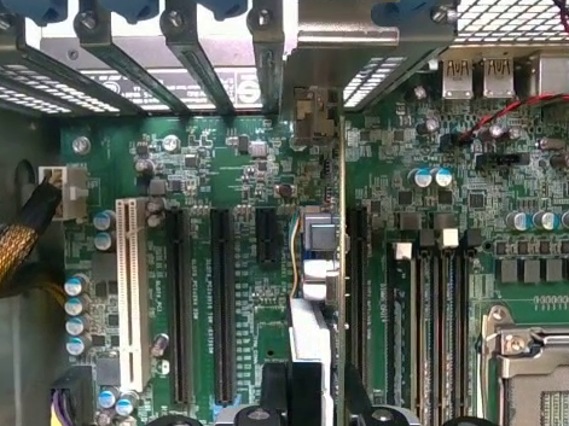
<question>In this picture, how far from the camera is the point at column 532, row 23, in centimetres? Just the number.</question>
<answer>16.0</answer>
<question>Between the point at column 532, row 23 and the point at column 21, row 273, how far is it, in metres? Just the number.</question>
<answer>0.211</answer>
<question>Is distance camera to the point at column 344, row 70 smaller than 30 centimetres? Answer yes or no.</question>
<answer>Yes.</answer>
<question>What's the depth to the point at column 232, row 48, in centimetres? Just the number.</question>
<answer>12.3</answer>
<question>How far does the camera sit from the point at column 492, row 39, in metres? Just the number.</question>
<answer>0.180</answer>
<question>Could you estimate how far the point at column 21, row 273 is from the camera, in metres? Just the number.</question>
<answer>0.187</answer>
